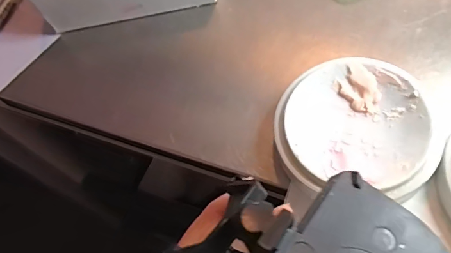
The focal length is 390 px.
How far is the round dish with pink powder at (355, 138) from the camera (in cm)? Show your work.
Opposite edges: (273, 130), (440, 130)
True size: about 9.7 cm
Size in pixels = 440 - 273 = 167 px
Depth = focal length * true size / size in pixels = 390 * 9.7 / 167 = 22.7 cm
